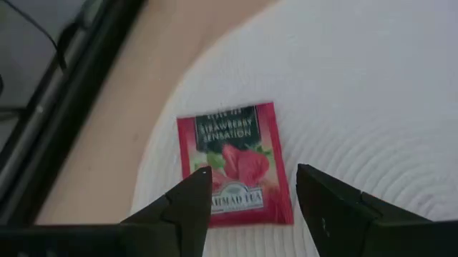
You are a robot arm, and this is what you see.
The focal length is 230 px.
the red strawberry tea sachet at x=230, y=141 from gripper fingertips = 3.4 cm.
